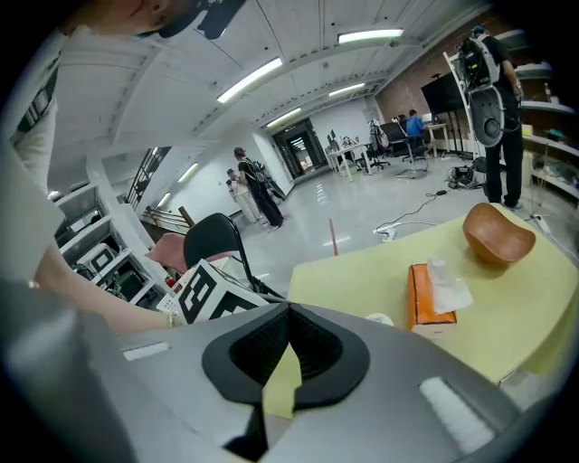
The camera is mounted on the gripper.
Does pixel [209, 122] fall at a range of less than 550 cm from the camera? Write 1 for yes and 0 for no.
1
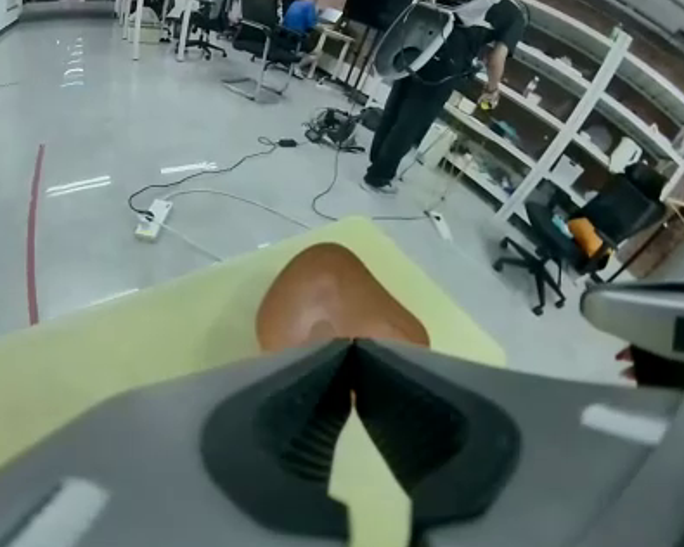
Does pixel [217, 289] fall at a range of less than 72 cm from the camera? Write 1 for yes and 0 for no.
1
